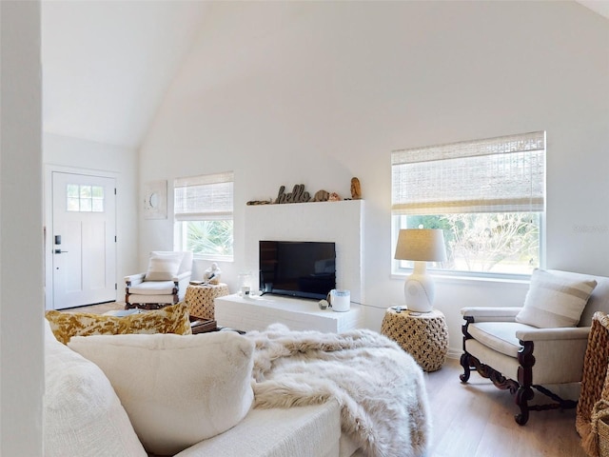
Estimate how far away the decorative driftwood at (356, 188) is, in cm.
366.8
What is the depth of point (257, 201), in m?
4.416
